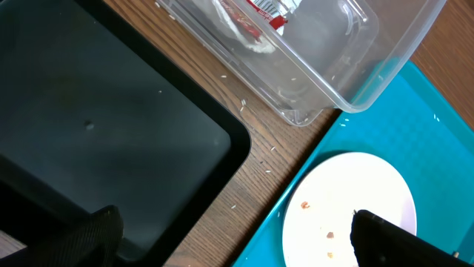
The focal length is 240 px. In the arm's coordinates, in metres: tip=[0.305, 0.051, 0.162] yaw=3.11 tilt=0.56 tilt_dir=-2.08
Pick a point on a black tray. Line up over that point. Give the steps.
Black tray: pixel (121, 138)
Where the gripper would land: (192, 170)
Offset right in the image ≈ -0.071 m
Offset up in the image ≈ 0.033 m
Image right, in the arm's axes = (cos(yaw), sin(yaw)) = (cos(3.11), sin(3.11)) = (-1.000, 0.032)
Image up, in the arm's axes = (-sin(yaw), cos(yaw)) = (-0.032, -1.000)
Move = offset right × image right + offset up × image up = -0.071 × (-1.000, 0.032) + 0.033 × (-0.032, -1.000) = (0.070, -0.035) m
Goal = tip + move = (0.305, 0.051) + (0.070, -0.035) = (0.375, 0.016) m
Length of the move = √(0.070² + (-0.035)²) = 0.078 m
Lined up before moving (within 0.02 m)? 0.078 ≥ 0.02, so no
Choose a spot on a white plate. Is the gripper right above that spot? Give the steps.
White plate: pixel (354, 182)
Where the gripper would land: (192, 170)
Offset right in the image ≈ 0.198 m
Offset up in the image ≈ -0.017 m
Image right, in the arm's axes = (cos(yaw), sin(yaw)) = (cos(3.11), sin(3.11)) = (-1.000, 0.032)
Image up, in the arm's axes = (-sin(yaw), cos(yaw)) = (-0.032, -1.000)
Move = offset right × image right + offset up × image up = 0.198 × (-1.000, 0.032) + (-0.017) × (-0.032, -1.000) = (-0.197, 0.023) m
Goal = tip + move = (0.305, 0.051) + (-0.197, 0.023) = (0.108, 0.074) m
Length of the move = √((-0.197)² + 0.023²) = 0.198 m
Lined up (within 0.02 m)? 0.198 ≥ 0.02, so no
